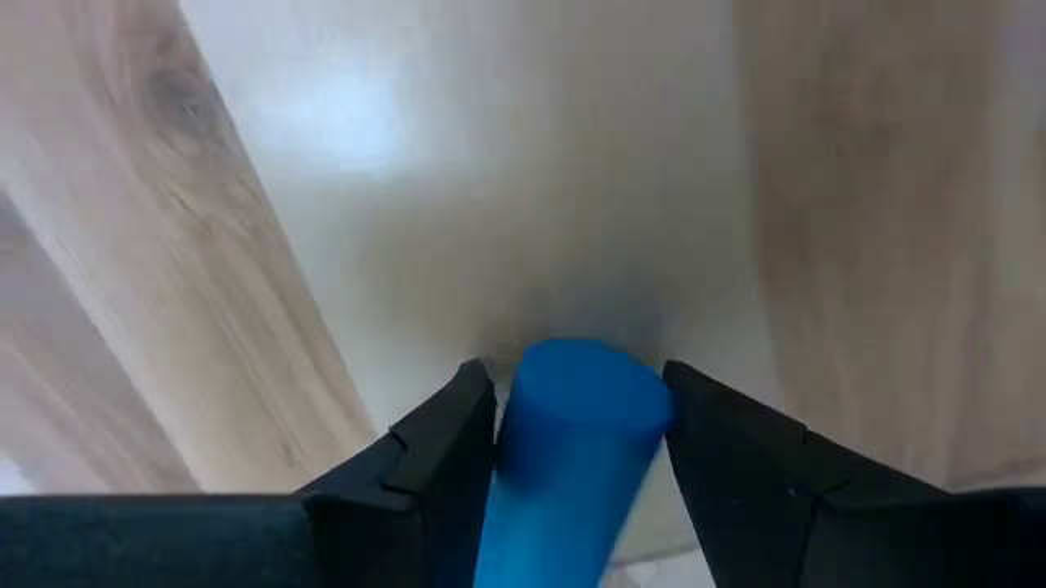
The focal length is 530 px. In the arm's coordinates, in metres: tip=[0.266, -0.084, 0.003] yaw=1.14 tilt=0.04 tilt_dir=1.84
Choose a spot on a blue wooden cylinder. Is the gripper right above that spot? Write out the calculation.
Blue wooden cylinder: at (571, 441)
Spot straight below the gripper: (577, 391)
Offset right in the image ≈ -0.004 m
Offset up in the image ≈ 0.004 m
Image right, in the arm's axes = (cos(yaw), sin(yaw)) = (cos(1.14), sin(1.14)) = (0.418, 0.909)
Image up, in the arm's axes = (-sin(yaw), cos(yaw)) = (-0.909, 0.418)
Move = offset right × image right + offset up × image up = -0.004 × (0.418, 0.909) + 0.004 × (-0.909, 0.418) = (-0.005, -0.002) m
Target = tip + move = (0.266, -0.084) + (-0.005, -0.002) = (0.261, -0.086) m
Distance to move = √((-0.005)² + (-0.002)²) = 0.005 m
Lined up (within 0.02 m)? 0.005 < 0.02, so yes
